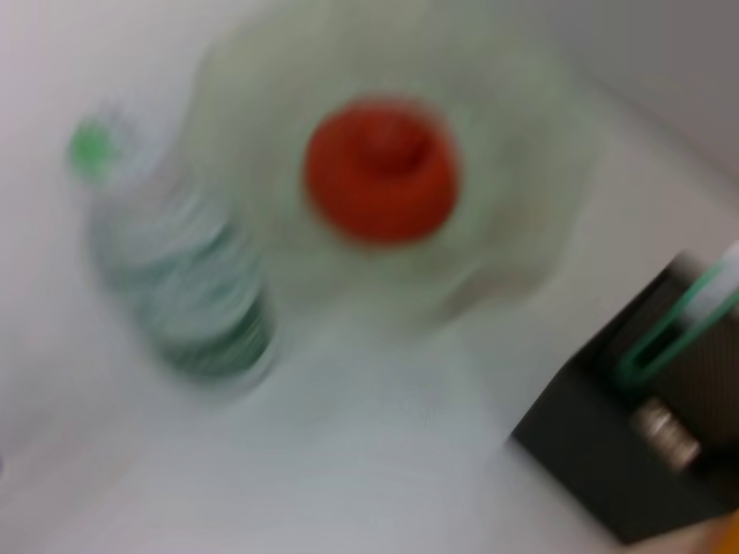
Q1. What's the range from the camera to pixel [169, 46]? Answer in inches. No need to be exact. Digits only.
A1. 18

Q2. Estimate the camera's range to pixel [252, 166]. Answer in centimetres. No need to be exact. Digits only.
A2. 41

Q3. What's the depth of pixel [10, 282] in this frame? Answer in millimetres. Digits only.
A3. 376

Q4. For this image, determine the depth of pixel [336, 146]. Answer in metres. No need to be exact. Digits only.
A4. 0.37

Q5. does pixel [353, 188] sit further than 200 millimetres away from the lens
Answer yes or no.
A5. Yes.

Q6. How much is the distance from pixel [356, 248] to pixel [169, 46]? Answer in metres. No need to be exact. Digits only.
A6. 0.20

